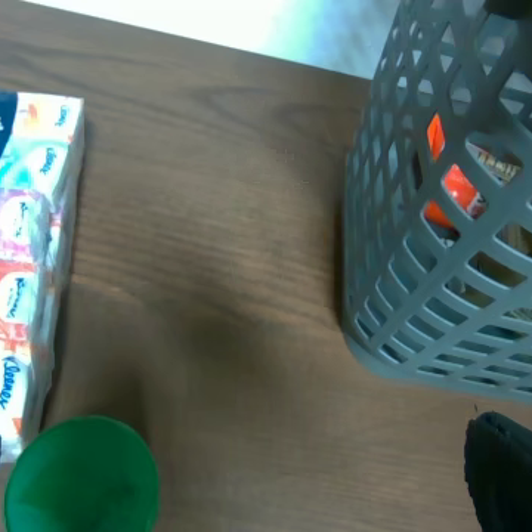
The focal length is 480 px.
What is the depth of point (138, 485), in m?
0.212
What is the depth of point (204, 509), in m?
0.287
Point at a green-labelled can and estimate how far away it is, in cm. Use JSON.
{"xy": [83, 488], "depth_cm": 20.8}
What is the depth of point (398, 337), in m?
0.296
